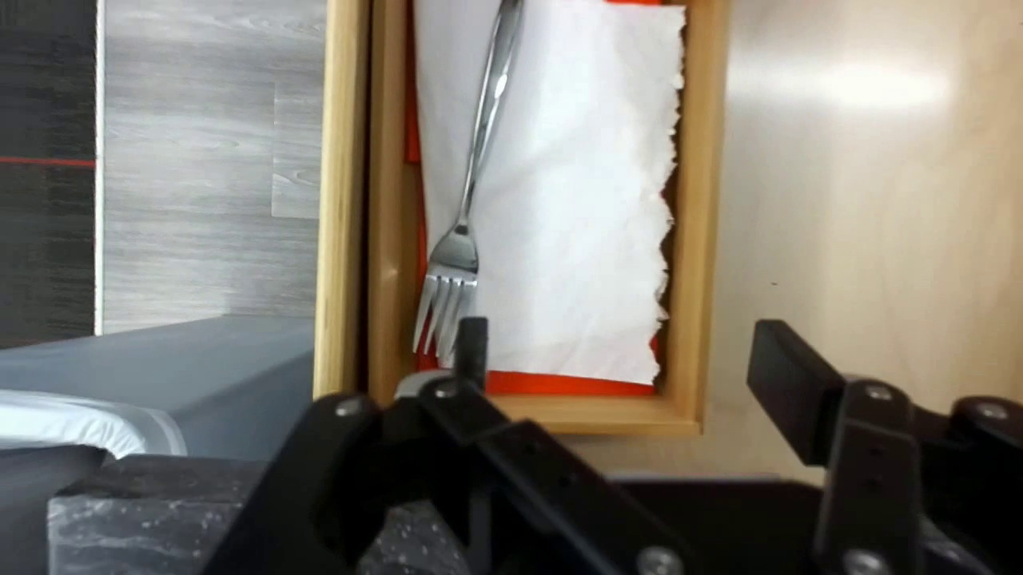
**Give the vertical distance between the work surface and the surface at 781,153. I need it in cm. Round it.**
0

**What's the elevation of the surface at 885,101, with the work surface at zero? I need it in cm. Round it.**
0

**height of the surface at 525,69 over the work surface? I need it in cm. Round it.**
2

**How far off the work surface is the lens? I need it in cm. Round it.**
33

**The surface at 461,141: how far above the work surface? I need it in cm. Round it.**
2

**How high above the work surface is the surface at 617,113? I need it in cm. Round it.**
2

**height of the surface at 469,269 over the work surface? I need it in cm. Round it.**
2

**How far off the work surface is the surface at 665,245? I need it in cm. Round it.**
2

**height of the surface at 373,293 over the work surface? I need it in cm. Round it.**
6

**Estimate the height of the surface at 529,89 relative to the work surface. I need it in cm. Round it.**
2

